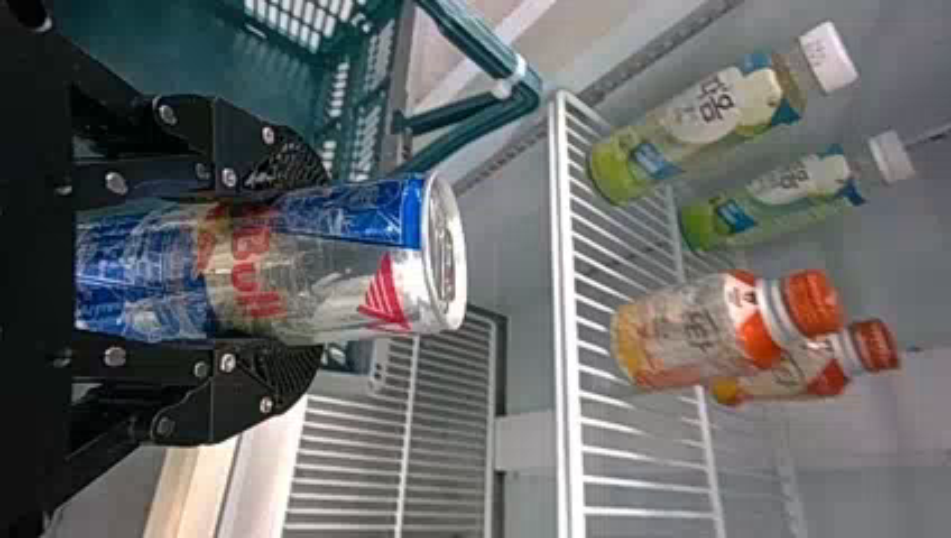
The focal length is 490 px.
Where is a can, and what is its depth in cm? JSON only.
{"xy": [328, 265], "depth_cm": 14.4}
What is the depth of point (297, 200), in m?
0.153
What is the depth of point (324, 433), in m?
0.681
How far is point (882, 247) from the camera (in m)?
0.501
